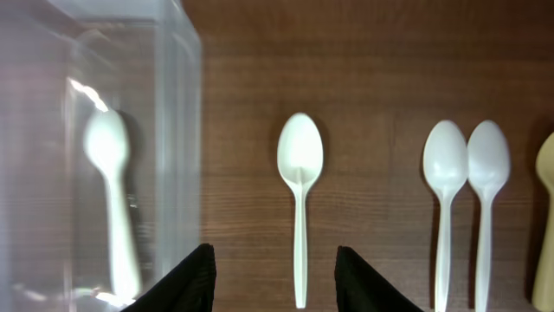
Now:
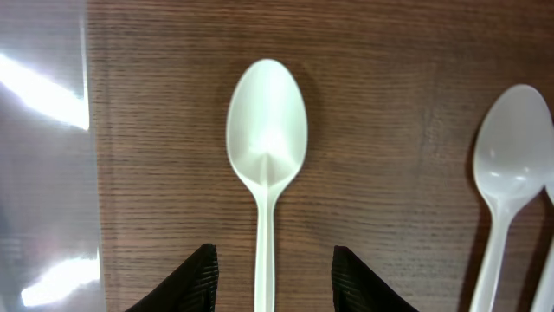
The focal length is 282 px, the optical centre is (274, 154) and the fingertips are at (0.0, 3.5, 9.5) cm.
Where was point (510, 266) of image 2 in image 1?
[458, 235]
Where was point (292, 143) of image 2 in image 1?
[314, 160]
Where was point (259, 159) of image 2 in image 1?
[295, 170]
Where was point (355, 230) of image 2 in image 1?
[355, 214]
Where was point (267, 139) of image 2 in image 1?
[300, 158]
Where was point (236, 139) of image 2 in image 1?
[283, 158]
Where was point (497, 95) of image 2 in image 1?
[432, 127]
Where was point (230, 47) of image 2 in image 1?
[276, 108]
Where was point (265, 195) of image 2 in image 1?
[300, 191]
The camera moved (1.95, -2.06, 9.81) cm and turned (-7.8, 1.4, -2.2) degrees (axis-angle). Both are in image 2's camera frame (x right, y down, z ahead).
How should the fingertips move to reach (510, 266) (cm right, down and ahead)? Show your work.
Same point in image 1: (458, 235)
Lens distortion: small
Corrected for the turn = (458, 235) rotated by (7.8, -1.4, 2.2) degrees = (441, 200)
Parallax in x = 441 - 510 = -69 px
Pixels from centre = 441 - 274 = 167 px
Depth = (focal length * move right - pixels from centre * move ahead) / parallax = (282 * 1.95 - 167 * 9.81) / (-69) = (549.9 - 1638.27) / (-69) = -1088.37 / (-69) = 15.8 cm
Right of the camera ≈ 13.4 cm
Down from the camera ≈ 6.3 cm
From the fingertips = (right, down, depth) - fingertips = (13.4, 6.3, 15.8) - (0.0, 3.5, 9.5) = (13.4, 2.8, 6.3) cm
Is that point where the fingertips would close? no
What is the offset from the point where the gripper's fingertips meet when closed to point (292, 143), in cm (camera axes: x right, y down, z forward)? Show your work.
Same point in image 1: (314, 160)
Lens distortion: small
Corrected for the turn = (314, 160) rotated by (7.8, -1.4, 2.2) degrees = (308, 123)
Parallax in y = 123 - 143 = -20 px
Pixels from centre = 123 - 154 = -31 px
Depth = (focal length * move down - pixels from centre * move ahead) / parallax = (282 * (-2.06) - (-31) * 9.81) / (-20) = (-580.92 - (-304.11)) / (-20) = -276.81 / (-20) = 13.8 cm
Right of the camera = (x - centre x) * depth / focal length = (292 - 274) * 13.8 / 282 = 0.9 cm
Down from the camera = (y - centre y) * depth / focal length = (143 - 154) * 13.8 / 282 = -0.5 cm
From the fingertips = (right, down, depth) - fingertips = (0.9, -0.5, 13.8) - (0.0, 3.5, 9.5) = (0.9, -4.0, 4.3) cm
Is that point where the fingertips would close? no
